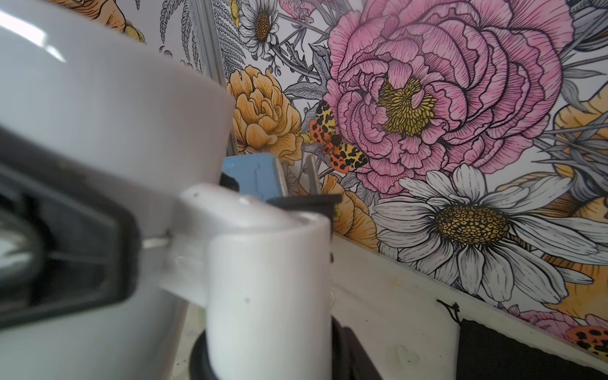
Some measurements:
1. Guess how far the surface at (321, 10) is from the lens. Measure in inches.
The surface at (321, 10) lies at roughly 17.4 inches from the camera.
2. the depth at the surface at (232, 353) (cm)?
The surface at (232, 353) lies at roughly 6.2 centimeters from the camera.
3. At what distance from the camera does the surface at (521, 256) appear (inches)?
The estimated depth of the surface at (521, 256) from the camera is 17.1 inches.
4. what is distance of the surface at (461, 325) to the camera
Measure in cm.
Looking through the camera, the surface at (461, 325) is about 42.6 centimeters away.
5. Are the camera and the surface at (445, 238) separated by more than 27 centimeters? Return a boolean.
True
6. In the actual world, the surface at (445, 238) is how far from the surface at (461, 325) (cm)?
The surface at (445, 238) and the surface at (461, 325) are 14.3 centimeters apart.
